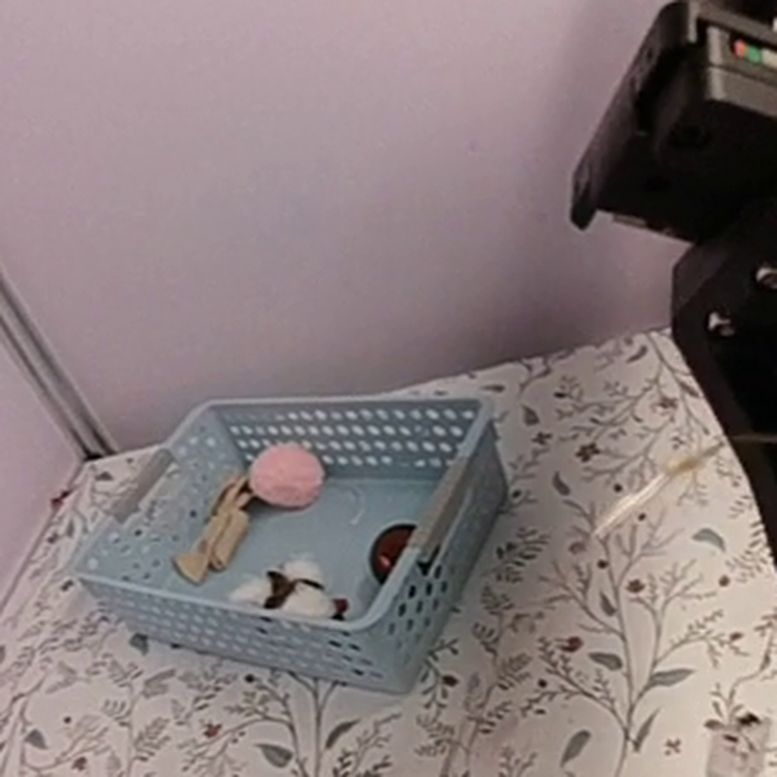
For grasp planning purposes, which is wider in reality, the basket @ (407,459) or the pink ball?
the basket

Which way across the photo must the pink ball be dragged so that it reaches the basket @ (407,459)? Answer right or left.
right

